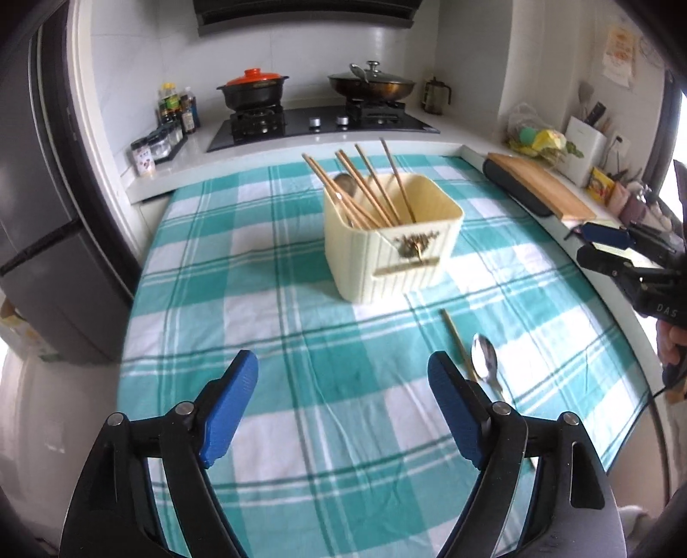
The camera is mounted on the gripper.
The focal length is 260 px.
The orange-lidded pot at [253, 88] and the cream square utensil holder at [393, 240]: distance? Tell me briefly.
Estimated: 74.6 centimeters.

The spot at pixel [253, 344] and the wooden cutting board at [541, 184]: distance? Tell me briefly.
Estimated: 75.1 centimeters.

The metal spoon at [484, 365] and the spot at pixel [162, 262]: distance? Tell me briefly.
Estimated: 55.2 centimeters.

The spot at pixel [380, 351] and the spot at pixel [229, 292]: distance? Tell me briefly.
Estimated: 23.3 centimeters.

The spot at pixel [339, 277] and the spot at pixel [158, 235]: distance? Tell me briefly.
Estimated: 42.4 centimeters.

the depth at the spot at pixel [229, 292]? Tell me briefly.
The spot at pixel [229, 292] sits about 37.4 centimeters away.

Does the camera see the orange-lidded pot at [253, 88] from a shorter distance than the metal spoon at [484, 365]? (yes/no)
No.

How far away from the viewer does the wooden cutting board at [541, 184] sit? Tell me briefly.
The wooden cutting board at [541, 184] sits about 51.6 centimeters away.

